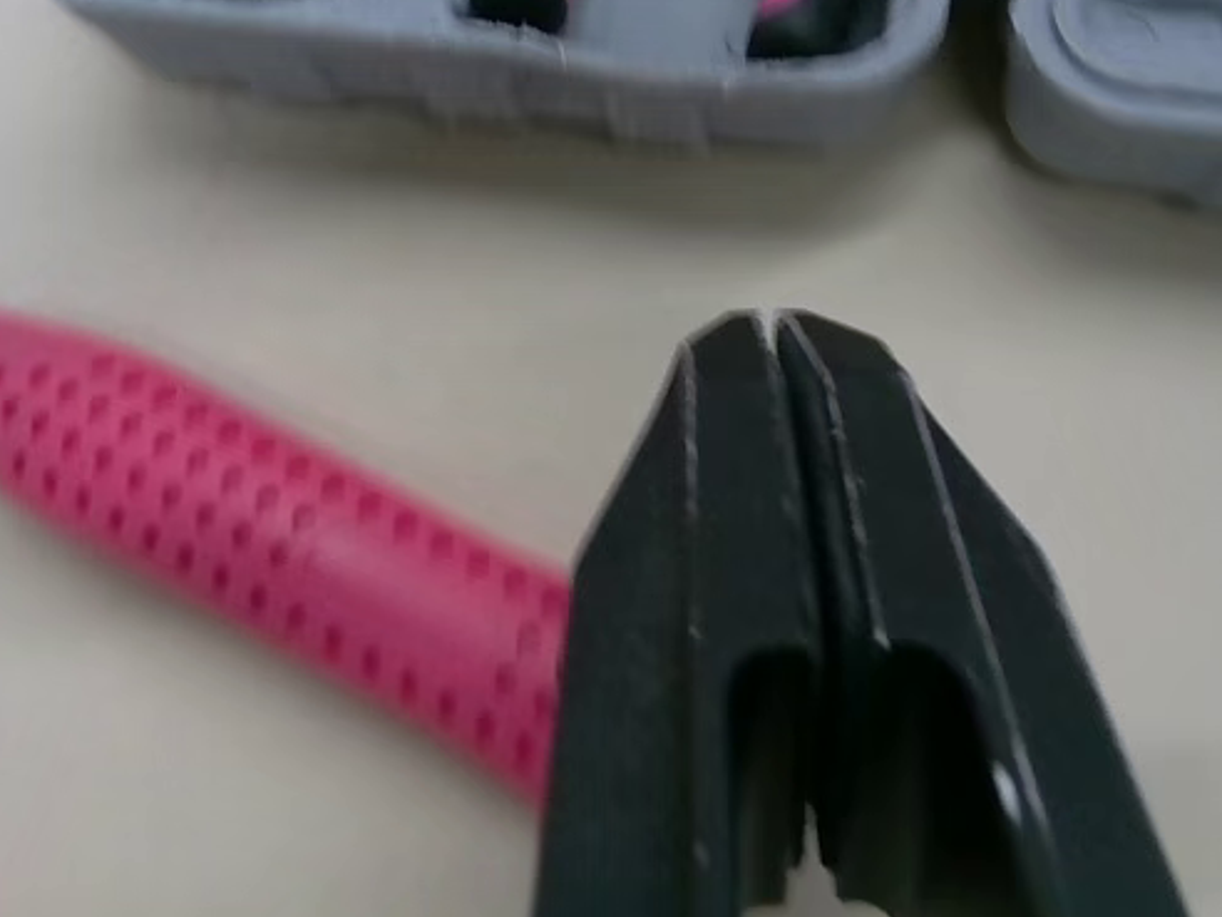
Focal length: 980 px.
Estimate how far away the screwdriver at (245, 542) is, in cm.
10.3
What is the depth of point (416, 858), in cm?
9.5
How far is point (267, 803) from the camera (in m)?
0.099
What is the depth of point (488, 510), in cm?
11.0
